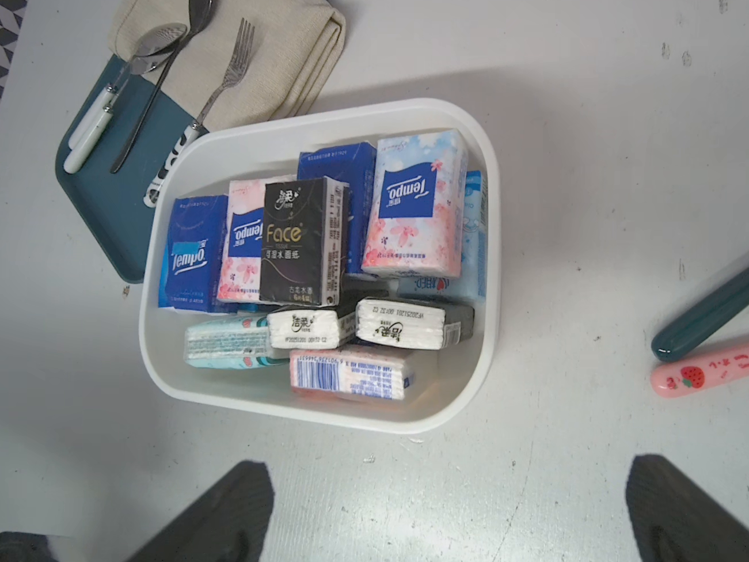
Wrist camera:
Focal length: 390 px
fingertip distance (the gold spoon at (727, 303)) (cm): 18.9
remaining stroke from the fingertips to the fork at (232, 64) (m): 0.299
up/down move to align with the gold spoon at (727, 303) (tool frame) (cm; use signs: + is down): 2.5
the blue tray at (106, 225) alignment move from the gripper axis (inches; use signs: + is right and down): [-12.4, 2.6]
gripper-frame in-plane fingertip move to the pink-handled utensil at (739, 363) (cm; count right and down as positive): [15.5, 4.6]
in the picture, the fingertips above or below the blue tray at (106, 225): below
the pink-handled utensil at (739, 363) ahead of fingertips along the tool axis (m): 0.087
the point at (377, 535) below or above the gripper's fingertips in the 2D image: below
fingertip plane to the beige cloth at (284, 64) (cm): 27.2
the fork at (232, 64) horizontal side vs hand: left
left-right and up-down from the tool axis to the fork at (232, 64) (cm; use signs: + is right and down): [-16.4, -7.1]
